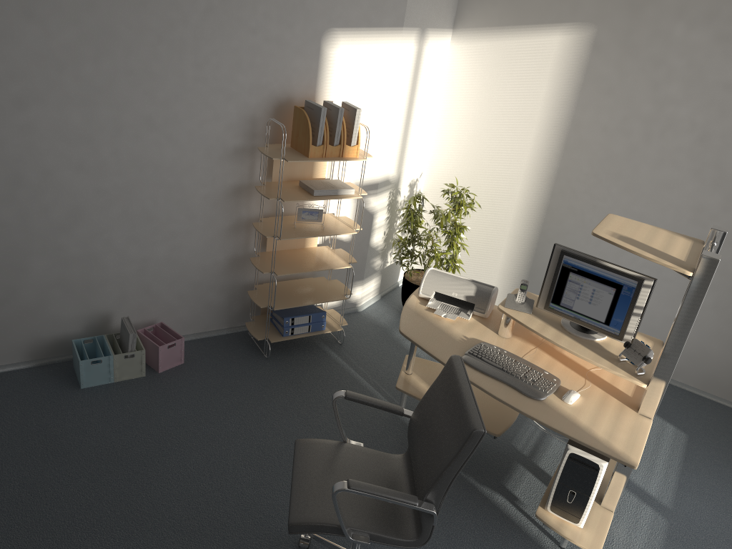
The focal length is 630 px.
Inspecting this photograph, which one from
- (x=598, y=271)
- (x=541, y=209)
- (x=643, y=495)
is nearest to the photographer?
(x=598, y=271)

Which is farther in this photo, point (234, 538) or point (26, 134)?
point (26, 134)

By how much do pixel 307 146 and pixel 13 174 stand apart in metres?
1.60

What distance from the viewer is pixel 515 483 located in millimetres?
3525

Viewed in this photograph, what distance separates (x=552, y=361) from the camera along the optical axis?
3.34 meters

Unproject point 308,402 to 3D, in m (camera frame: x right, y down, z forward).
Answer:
(-0.36, 0.79, 3.91)

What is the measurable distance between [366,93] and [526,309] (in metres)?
1.84

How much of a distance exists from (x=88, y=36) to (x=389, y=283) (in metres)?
3.02

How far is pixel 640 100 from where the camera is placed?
4302 millimetres

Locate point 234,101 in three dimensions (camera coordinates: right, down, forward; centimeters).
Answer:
(-79, -104, 381)

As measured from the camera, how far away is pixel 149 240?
3909mm

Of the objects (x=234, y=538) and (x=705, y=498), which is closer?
(x=234, y=538)

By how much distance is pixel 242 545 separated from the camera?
2897 millimetres

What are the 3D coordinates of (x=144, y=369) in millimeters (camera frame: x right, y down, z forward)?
(-1360, 587, 3896)

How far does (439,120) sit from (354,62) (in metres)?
1.20

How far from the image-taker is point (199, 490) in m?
3.16

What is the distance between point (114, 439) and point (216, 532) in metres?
0.85

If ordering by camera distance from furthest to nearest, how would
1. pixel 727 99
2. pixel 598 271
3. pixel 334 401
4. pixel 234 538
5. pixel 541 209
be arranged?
pixel 541 209 → pixel 727 99 → pixel 598 271 → pixel 234 538 → pixel 334 401

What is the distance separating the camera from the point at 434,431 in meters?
2.49

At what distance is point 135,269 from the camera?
12.9ft

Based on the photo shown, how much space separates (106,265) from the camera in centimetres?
384

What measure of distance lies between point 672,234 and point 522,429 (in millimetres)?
1532

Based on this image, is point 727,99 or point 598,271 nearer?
point 598,271
